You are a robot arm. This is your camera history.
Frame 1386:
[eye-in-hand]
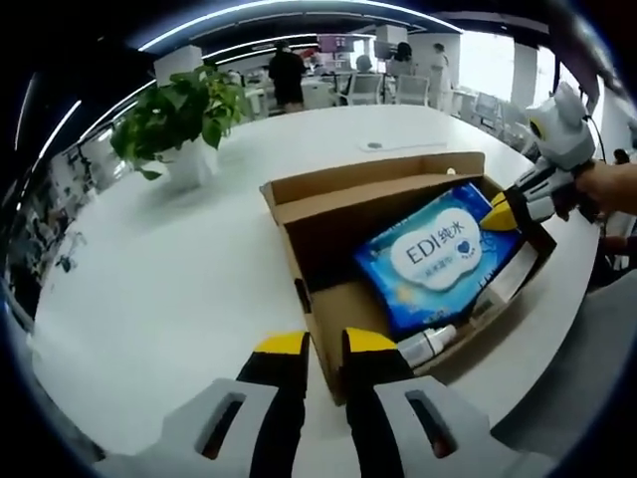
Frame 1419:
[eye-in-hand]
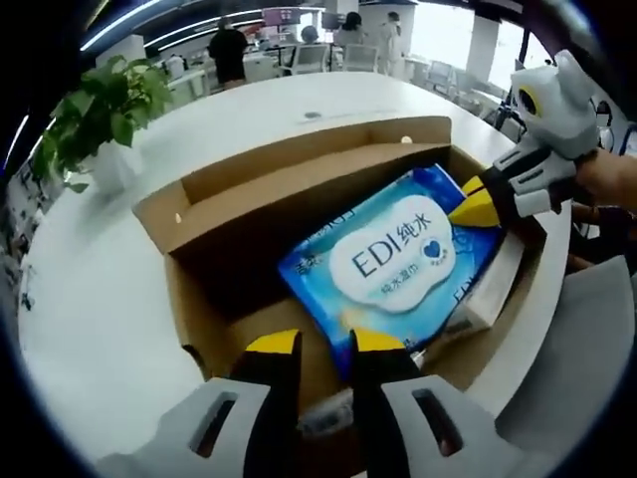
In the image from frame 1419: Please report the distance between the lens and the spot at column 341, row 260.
Around 15.2 cm
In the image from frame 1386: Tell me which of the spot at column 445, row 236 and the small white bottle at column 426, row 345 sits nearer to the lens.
The small white bottle at column 426, row 345
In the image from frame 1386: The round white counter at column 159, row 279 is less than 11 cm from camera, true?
Nope
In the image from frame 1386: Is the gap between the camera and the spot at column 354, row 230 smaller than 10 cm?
Nope
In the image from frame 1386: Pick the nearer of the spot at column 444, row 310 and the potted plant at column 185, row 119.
The spot at column 444, row 310
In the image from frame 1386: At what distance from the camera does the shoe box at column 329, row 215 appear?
Around 19.9 cm
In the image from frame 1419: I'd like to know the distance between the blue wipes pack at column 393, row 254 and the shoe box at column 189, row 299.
Around 14.4 cm
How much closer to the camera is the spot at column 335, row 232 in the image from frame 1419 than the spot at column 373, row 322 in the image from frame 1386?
4.3 cm
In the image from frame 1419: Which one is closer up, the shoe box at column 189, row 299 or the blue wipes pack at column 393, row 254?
The shoe box
